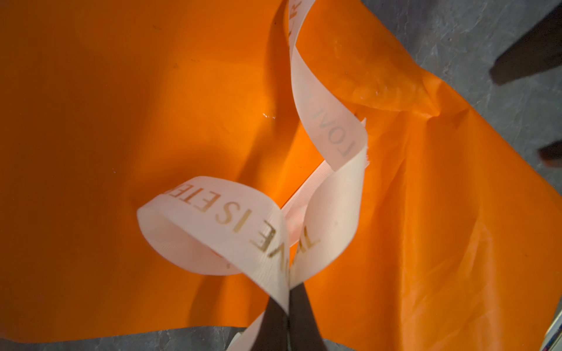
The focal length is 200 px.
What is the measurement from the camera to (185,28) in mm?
106

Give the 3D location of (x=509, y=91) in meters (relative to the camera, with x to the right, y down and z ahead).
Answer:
(0.177, -0.060, 0.155)

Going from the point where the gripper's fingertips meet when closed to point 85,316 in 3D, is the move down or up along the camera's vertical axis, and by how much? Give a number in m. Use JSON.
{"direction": "down", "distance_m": 0.034}

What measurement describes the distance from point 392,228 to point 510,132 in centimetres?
13.1

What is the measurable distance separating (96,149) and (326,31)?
0.475ft

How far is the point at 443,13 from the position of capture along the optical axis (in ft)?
0.475

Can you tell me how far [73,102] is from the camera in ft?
0.324

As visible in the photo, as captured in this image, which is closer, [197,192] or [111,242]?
[197,192]

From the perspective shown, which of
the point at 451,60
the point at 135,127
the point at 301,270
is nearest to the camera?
the point at 301,270

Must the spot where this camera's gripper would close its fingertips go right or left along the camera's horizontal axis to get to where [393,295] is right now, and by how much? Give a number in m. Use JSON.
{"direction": "right", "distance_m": 0.072}

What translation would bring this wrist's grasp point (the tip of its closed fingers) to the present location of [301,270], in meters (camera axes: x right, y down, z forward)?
(0.007, -0.015, -0.016)

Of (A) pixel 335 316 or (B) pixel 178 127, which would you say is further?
(A) pixel 335 316

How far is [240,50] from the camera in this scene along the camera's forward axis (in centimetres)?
11.4

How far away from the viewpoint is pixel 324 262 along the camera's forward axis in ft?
0.248

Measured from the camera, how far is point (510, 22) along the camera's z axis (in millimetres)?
147

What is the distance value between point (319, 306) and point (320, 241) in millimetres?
100

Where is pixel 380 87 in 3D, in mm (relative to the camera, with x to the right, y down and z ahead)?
(65, -54, 133)

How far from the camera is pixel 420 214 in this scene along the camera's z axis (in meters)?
0.132

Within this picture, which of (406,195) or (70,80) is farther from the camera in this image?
(406,195)

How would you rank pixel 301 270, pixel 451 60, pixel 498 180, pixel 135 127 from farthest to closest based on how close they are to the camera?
pixel 451 60 > pixel 498 180 > pixel 135 127 > pixel 301 270

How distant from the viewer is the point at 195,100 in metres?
0.112

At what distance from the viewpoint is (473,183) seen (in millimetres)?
127

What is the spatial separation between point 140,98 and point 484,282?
0.225 metres

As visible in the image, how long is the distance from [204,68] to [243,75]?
0.070 ft

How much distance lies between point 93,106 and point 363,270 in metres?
0.188

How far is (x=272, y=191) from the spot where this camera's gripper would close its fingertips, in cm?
5.8

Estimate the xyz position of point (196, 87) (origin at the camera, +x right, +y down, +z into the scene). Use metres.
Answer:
(-0.050, -0.045, 0.111)
